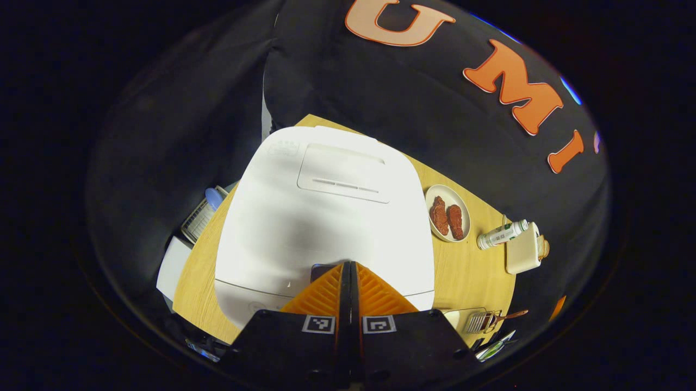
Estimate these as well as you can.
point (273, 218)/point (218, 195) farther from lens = point (218, 195)
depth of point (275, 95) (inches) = 24.2
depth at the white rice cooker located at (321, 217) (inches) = 6.9
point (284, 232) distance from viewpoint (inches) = 6.1
